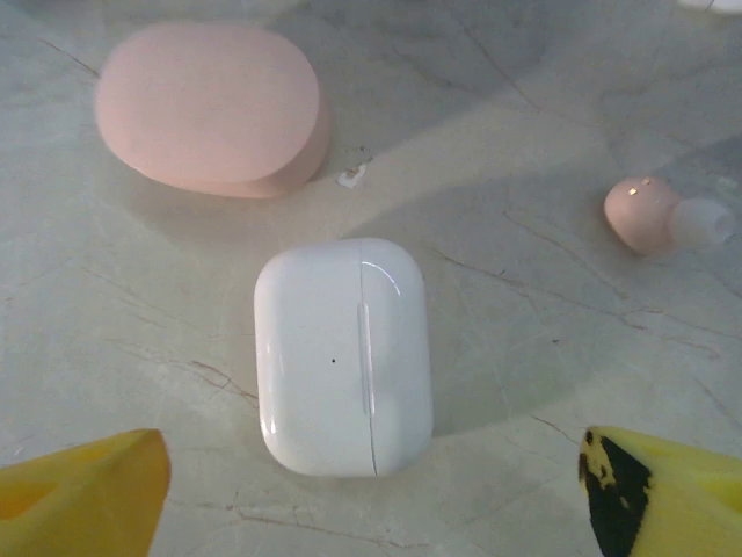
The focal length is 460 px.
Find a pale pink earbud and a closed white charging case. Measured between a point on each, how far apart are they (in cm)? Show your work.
Pale pink earbud: at (644, 212), depth ~ 11.0 cm
Closed white charging case: at (344, 354), depth ~ 10.8 cm
Gap across the image ~ 8.0 cm
Depth gap = 11.0 - 10.8 = 0.2 cm
Total distance = sqrt(gap across the image**2 + depth gap**2) = sqrt(8.0**2 + 0.2**2) = 8.0 cm
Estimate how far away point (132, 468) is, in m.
0.081
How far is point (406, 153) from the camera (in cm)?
13.0
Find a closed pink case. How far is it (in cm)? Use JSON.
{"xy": [209, 108], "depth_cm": 11.3}
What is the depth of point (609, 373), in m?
0.121
